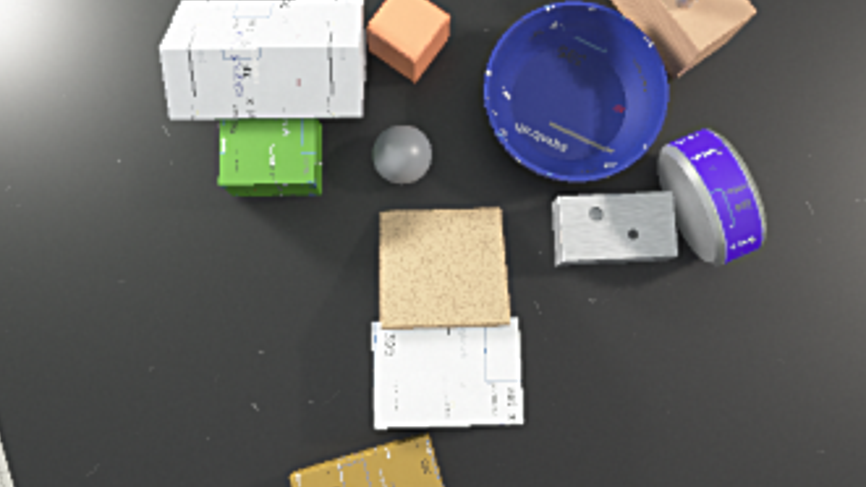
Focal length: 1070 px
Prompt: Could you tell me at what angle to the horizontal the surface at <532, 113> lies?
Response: About 0°.

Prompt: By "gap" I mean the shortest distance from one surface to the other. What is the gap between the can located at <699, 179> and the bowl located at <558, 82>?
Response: About 0.7 cm.

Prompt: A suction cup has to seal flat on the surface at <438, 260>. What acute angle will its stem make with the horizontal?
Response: About 61°.

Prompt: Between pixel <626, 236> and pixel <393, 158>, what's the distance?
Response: About 16.1 cm.

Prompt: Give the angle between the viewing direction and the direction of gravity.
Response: About 6°.

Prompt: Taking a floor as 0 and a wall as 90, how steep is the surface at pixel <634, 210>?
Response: About 0°.

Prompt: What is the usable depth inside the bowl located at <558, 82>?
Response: About 3.7 cm.

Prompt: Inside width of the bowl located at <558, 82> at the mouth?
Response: About 11.7 cm.

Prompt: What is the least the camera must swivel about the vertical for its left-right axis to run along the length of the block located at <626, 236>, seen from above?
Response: About 3°.

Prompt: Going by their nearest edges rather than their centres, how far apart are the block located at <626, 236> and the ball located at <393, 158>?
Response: About 8.8 cm.

